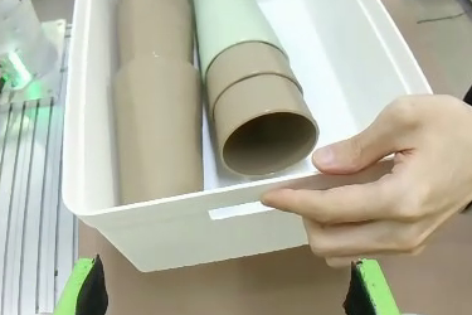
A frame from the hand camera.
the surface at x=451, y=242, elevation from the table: 0.0 centimetres
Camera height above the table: 52.9 centimetres
